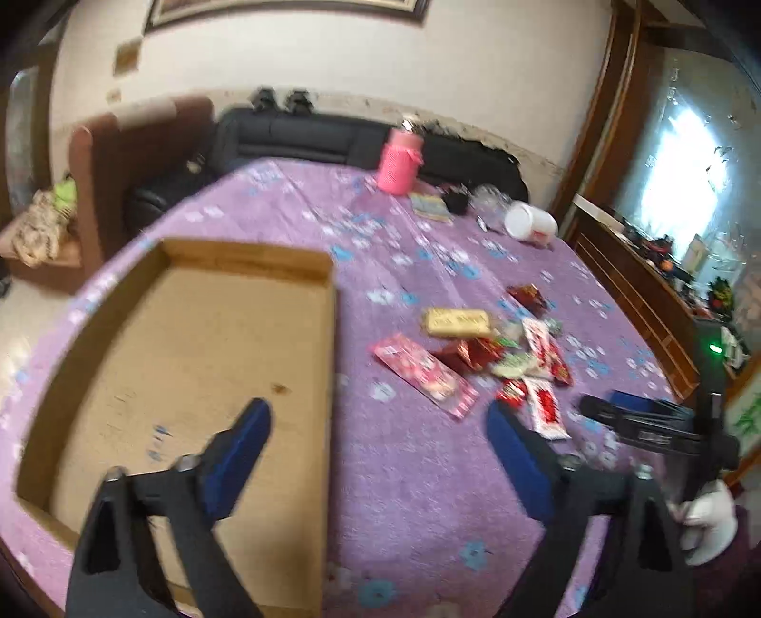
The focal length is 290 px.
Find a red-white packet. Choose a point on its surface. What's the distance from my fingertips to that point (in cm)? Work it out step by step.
Where the fingertips would meet: pixel (377, 395), depth ≈ 13.1 cm
Red-white packet: pixel (405, 357), depth ≈ 26.4 cm
Forward = object depth - fingertip depth = 26.4 - 13.1 = 13.3 cm
Right of the fingertips ≈ 2.5 cm
Down from the fingertips ≈ -0.1 cm
Distance = sqrt(forward^2 + right^2 + down^2) = sqrt(13.3^2 + 2.5^2 + (-0.1)^2) = 13.5 cm
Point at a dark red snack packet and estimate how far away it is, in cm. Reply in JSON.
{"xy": [529, 297], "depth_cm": 36.8}
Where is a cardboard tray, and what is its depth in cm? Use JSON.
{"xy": [207, 327], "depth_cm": 22.8}
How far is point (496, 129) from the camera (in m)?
1.427
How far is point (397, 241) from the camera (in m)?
0.432
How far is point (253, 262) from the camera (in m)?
0.281
